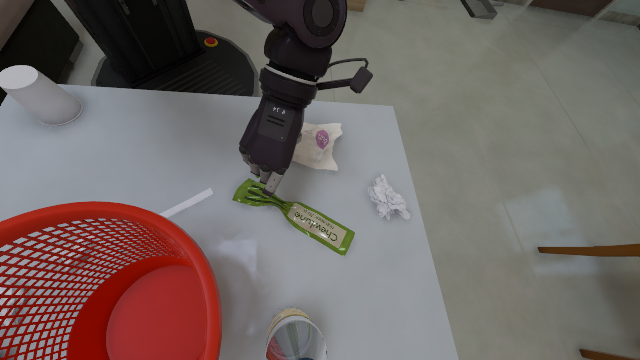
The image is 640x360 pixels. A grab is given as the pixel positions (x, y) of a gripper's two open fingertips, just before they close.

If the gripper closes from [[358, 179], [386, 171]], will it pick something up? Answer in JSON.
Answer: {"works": false, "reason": "slips"}

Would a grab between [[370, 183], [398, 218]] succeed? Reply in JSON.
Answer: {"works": true}

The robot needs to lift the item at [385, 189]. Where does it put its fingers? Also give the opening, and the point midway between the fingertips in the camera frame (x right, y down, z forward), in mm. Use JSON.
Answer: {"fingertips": [[370, 205], [399, 192]], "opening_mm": 75, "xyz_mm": [136, 39, 475]}

